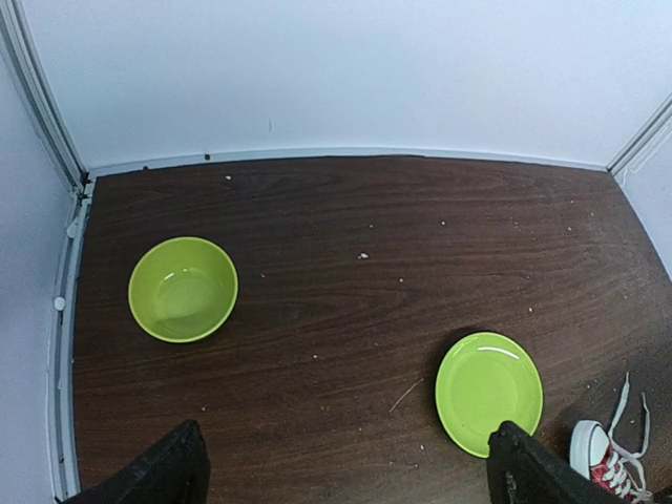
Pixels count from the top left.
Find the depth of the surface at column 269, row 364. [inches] 13.9 inches
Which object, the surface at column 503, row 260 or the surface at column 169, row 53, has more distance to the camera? the surface at column 503, row 260
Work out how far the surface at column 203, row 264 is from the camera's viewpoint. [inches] 14.3 inches
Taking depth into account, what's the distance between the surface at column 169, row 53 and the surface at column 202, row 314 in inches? 12.1 inches
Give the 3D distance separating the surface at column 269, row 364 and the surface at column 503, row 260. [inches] 14.0 inches
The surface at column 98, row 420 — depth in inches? 11.1 inches
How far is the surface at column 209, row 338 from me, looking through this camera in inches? 13.9 inches
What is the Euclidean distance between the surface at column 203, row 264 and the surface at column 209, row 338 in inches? 3.2 inches
